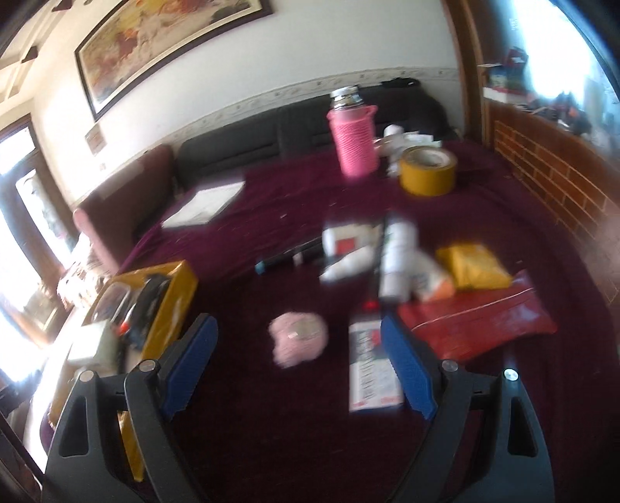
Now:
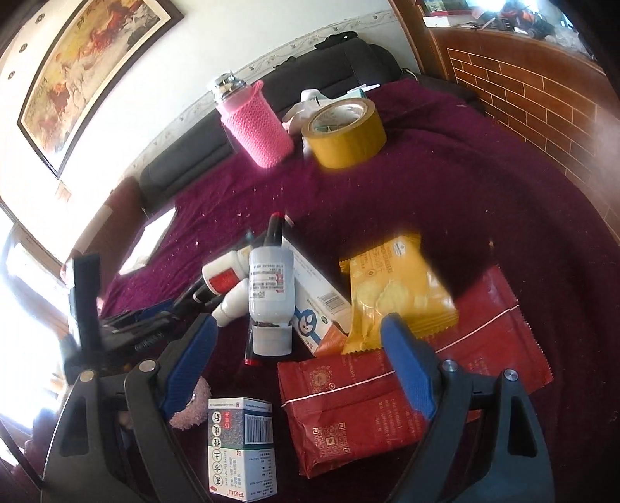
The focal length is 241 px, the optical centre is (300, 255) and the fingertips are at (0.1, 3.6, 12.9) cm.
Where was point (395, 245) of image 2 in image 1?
[478, 246]
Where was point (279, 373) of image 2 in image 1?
[404, 309]
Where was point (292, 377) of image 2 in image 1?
[417, 310]
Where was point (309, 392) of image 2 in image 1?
[434, 317]
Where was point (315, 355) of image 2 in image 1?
[427, 301]
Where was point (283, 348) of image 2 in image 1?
[407, 294]
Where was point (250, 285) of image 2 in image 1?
[389, 247]
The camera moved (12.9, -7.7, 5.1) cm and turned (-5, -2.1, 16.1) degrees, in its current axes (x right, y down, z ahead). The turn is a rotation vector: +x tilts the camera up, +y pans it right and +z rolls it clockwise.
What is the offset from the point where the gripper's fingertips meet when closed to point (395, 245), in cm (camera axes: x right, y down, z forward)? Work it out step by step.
Match in image 1: (478, 246)
Lens distortion: too large to triangulate
Depth by eye ≈ 15.4 cm
Right of the camera ≈ 6.4 cm
Down from the camera ≈ -0.7 cm
From the fingertips = (right, down, depth) - fingertips = (6.4, -0.7, 15.4) - (0.1, 3.6, 12.9) = (6.3, -4.3, 2.5) cm
Between the fingers? no
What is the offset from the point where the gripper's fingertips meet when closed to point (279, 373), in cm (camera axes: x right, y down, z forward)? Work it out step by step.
Match in image 1: (404, 309)
Lens distortion: too large to triangulate
Depth by eye ≈ 15.2 cm
Right of the camera ≈ -1.5 cm
Down from the camera ≈ 8.1 cm
From the fingertips = (right, down, depth) - fingertips = (-1.5, 8.1, 15.2) - (0.1, 3.6, 12.9) = (-1.6, 4.5, 2.3) cm
Between the fingers? no
